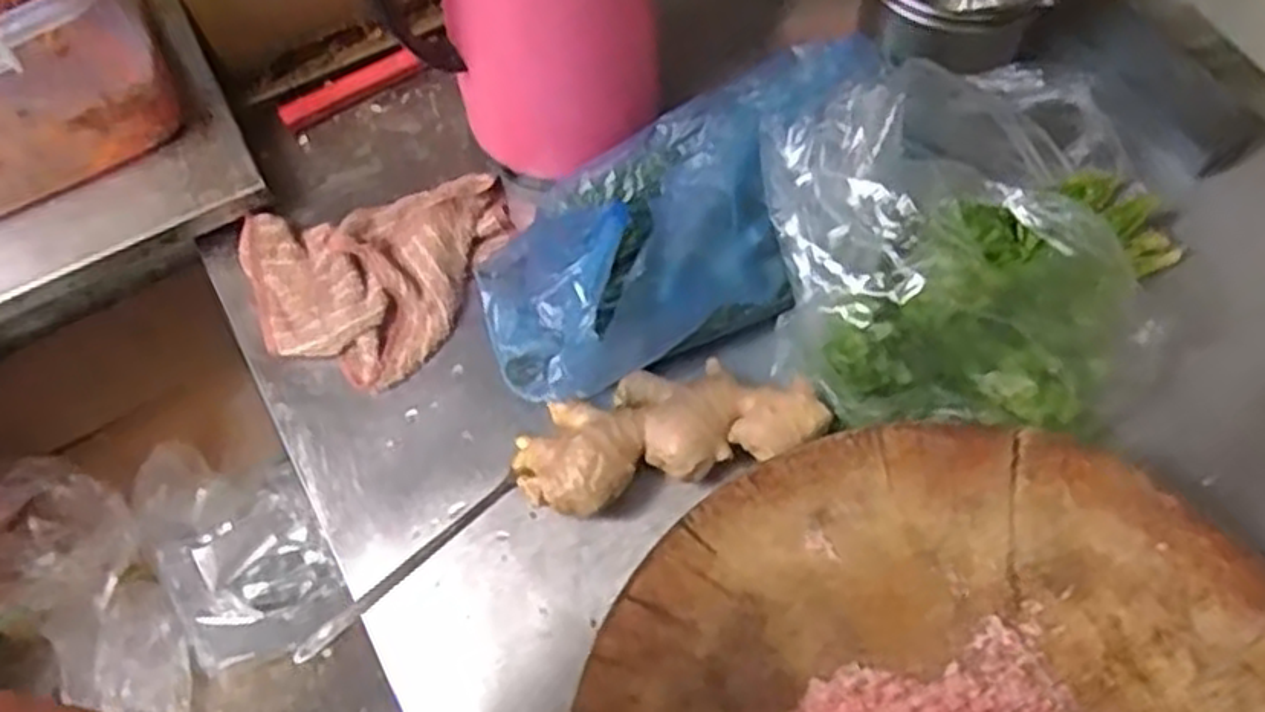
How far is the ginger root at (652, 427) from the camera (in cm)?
60.8
